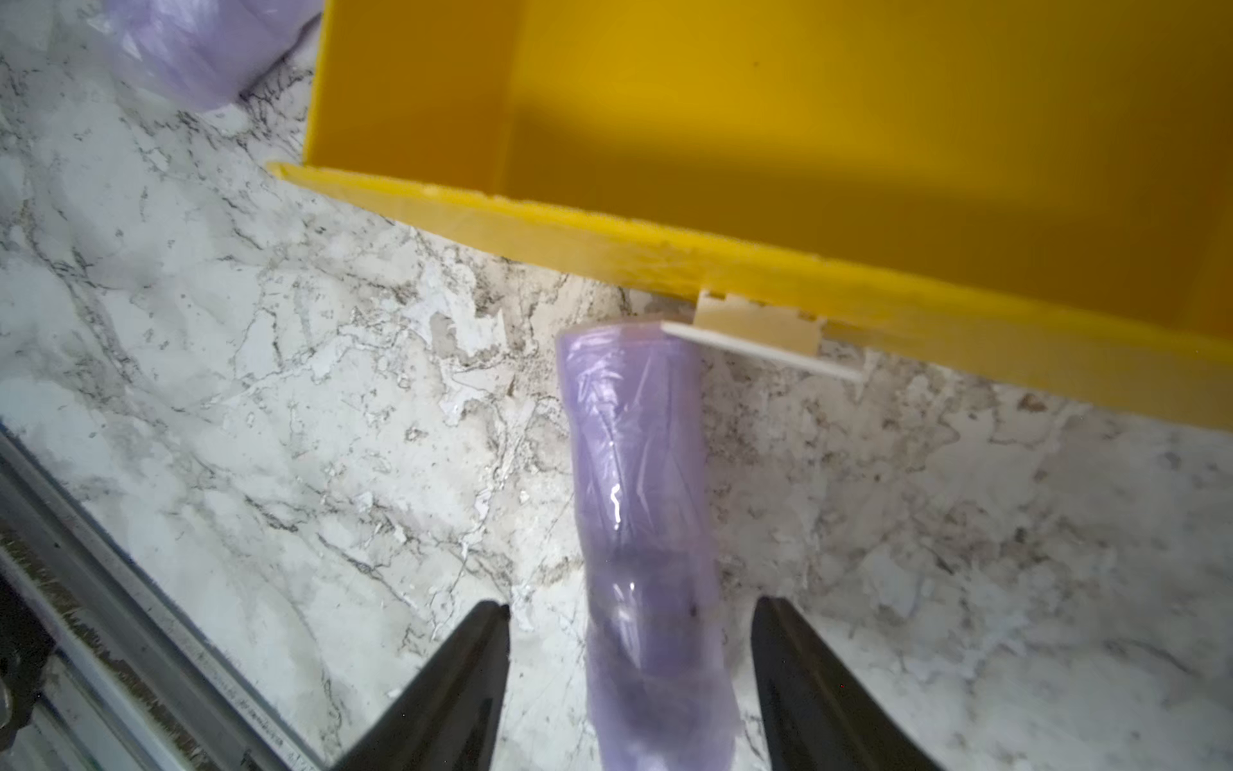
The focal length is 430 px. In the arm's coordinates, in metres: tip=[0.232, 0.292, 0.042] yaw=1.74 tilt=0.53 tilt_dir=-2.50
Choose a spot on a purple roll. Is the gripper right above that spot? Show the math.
Purple roll: pixel (661, 700)
Where the gripper would land: (628, 615)
Offset right in the picture ≈ 0.008 m
Offset up in the picture ≈ -0.017 m
Picture right, in the arm's axes = (cos(yaw), sin(yaw)) = (cos(1.74), sin(1.74)) = (-0.168, 0.986)
Picture up, in the arm's axes = (-sin(yaw), cos(yaw)) = (-0.986, -0.168)
Move = offset right · picture right + offset up · picture up = 0.008 · (-0.168, 0.986) + (-0.017) · (-0.986, -0.168) = (0.015, 0.011) m
Goal = tip + move = (0.232, 0.292) + (0.015, 0.011) = (0.247, 0.303) m
Length of the move = √(0.015² + 0.011²) = 0.019 m
Lined up (within 0.02 m)? 0.019 < 0.02, so yes
